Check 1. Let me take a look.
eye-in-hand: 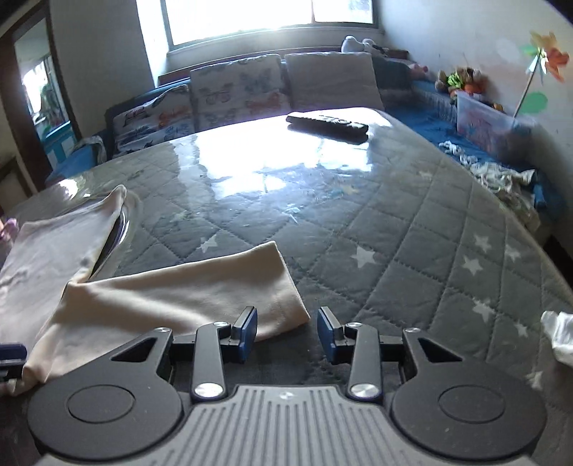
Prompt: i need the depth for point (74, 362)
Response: The z-distance from the camera to point (74, 362) is 162 mm.

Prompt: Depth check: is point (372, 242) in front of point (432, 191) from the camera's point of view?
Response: yes

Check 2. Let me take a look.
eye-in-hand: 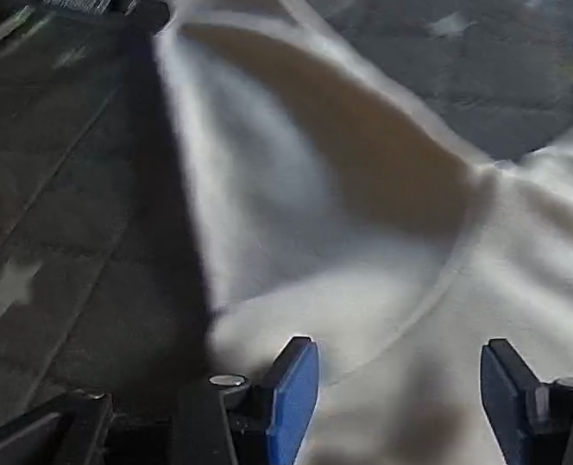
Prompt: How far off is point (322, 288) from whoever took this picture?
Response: The camera sees point (322, 288) at a depth of 199 mm.

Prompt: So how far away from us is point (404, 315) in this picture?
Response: Point (404, 315) sits 189 mm from the camera.

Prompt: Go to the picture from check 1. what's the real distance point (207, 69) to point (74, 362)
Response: The straight-line distance between point (207, 69) and point (74, 362) is 1797 mm.

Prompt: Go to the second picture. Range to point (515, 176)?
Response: The z-distance from the camera to point (515, 176) is 210 mm.

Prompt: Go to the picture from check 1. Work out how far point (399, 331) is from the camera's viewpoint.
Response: Point (399, 331) has a depth from the camera of 166 mm.

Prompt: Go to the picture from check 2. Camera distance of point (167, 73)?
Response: In camera coordinates, point (167, 73) has a depth of 293 mm.

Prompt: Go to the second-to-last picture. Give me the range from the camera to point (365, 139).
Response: Along the camera's viewing axis, point (365, 139) is 404 mm out.

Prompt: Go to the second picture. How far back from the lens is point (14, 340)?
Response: The z-distance from the camera to point (14, 340) is 219 mm.

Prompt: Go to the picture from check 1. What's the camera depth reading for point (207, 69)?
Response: Point (207, 69) lies at roughly 1397 mm from the camera.

